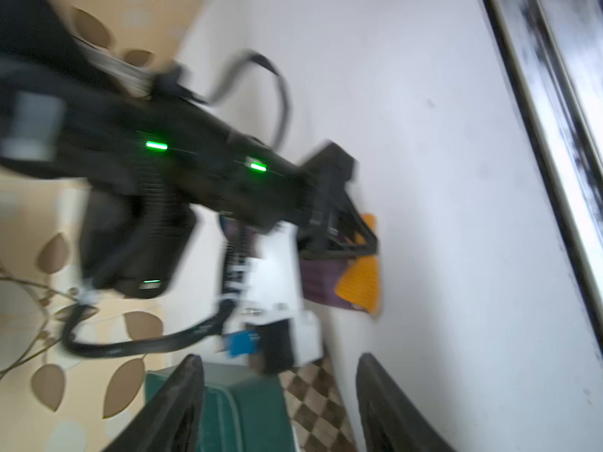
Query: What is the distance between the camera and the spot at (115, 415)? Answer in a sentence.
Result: The spot at (115, 415) sits about 52.1 cm away.
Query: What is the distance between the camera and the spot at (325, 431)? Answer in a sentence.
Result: The spot at (325, 431) sits about 27.4 cm away.
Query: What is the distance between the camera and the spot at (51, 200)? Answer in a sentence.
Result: The spot at (51, 200) sits about 51.5 cm away.
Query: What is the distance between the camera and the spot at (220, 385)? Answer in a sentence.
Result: The spot at (220, 385) sits about 28.0 cm away.
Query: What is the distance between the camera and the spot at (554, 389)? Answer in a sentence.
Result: The spot at (554, 389) sits about 17.5 cm away.
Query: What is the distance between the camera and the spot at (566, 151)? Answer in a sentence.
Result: The spot at (566, 151) sits about 17.5 cm away.
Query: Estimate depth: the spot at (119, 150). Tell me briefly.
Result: Looks like 11.9 cm.
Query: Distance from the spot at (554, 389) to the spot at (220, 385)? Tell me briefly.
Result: Close to 28.4 cm.
